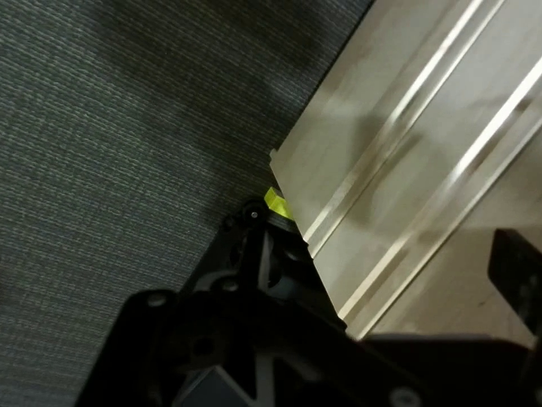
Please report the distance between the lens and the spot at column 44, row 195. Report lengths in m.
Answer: 0.804 meters
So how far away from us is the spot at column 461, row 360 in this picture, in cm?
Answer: 8.7 centimeters
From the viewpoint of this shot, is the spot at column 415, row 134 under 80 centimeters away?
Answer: yep
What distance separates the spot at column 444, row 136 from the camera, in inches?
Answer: 15.2 inches
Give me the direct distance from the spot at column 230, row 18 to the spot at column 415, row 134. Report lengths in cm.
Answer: 44.1 centimeters
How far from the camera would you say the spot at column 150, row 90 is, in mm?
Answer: 751 millimeters
